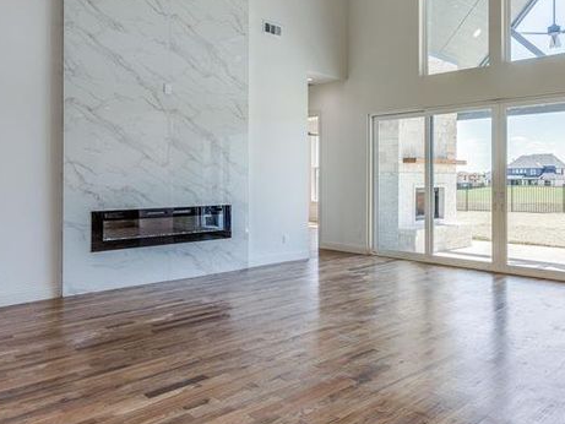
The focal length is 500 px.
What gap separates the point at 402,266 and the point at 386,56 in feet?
10.8

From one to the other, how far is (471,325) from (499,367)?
0.94 metres

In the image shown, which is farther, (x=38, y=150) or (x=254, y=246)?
(x=254, y=246)

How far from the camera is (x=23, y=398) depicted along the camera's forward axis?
10.6 ft

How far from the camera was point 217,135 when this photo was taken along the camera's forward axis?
6.78m

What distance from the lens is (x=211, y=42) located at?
21.8ft

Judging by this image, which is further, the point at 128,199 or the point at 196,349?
the point at 128,199

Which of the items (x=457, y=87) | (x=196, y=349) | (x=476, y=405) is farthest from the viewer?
(x=457, y=87)

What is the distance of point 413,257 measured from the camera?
24.3 ft

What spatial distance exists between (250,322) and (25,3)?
13.0ft

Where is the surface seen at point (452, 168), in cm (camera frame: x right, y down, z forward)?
(250, -64, 695)

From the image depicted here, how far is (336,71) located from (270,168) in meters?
2.09

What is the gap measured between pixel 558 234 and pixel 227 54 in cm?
489

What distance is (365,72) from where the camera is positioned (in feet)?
26.0

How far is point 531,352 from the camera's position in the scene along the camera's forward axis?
342 cm

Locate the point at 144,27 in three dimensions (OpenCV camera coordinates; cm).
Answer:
(-159, -220, 611)

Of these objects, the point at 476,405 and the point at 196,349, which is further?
the point at 196,349

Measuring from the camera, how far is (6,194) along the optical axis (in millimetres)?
5445

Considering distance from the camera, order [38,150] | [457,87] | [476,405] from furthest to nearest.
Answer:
1. [457,87]
2. [38,150]
3. [476,405]

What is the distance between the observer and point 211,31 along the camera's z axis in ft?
21.7

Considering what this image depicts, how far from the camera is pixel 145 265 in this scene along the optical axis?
6.36 meters

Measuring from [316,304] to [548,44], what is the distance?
426 centimetres

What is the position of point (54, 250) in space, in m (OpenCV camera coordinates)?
(-2.35, 0.38, 5.79)
